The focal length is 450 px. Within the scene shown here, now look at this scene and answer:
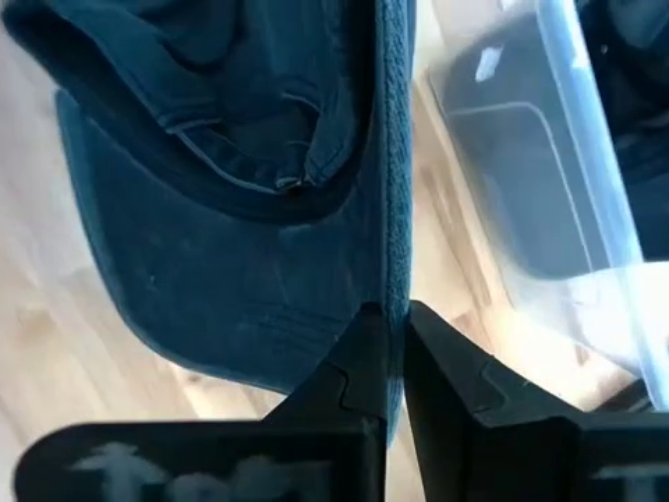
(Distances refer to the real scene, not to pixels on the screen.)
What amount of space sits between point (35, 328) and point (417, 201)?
259mm

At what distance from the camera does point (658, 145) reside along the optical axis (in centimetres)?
29.3

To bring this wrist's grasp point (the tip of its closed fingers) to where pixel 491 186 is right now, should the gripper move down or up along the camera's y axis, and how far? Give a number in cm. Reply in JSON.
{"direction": "up", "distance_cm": 6.6}

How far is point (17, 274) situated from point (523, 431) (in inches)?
11.91

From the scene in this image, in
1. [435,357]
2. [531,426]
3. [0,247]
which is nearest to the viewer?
[531,426]

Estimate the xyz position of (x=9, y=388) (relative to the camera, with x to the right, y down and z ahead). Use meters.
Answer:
(-0.194, 0.082, 0.279)

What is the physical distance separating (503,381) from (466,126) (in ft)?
0.92

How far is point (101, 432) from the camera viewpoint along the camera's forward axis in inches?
1.37

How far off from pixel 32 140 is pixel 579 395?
17.94 inches

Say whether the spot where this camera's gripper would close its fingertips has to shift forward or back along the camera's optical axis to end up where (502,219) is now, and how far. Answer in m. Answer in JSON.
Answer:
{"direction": "forward", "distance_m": 0.222}

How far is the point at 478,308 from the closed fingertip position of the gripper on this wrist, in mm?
268

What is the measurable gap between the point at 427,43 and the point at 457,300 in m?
0.19

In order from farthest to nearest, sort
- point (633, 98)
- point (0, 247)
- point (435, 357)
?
1. point (633, 98)
2. point (0, 247)
3. point (435, 357)

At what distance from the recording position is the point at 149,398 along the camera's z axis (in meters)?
0.30

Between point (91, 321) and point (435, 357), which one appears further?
point (91, 321)

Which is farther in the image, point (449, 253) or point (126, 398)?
point (449, 253)

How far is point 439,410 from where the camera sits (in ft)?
0.24

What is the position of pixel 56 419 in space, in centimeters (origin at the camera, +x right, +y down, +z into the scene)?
(-17.2, 10.4, 28.9)

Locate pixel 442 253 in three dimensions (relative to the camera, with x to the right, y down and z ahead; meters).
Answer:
(0.083, 0.002, 0.342)

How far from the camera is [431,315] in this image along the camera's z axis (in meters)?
0.10

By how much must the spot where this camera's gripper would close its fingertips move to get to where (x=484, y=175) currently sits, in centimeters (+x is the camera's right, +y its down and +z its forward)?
(9.3, -7.4, 21.7)

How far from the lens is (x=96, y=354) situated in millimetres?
291

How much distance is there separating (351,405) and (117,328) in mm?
271

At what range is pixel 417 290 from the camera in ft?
1.12

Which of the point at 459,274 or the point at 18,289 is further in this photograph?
the point at 459,274

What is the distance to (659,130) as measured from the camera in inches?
11.62

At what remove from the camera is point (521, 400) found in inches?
2.38
